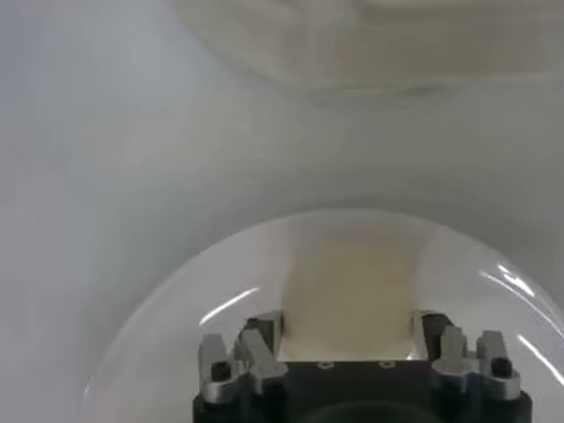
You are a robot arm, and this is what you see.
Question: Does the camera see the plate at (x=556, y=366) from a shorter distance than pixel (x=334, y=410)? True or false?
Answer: False.

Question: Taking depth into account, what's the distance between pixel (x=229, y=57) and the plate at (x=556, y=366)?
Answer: Around 0.272m, point to point.

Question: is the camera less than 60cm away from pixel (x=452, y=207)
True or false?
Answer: True.

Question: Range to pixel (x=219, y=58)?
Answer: 0.268m or so.

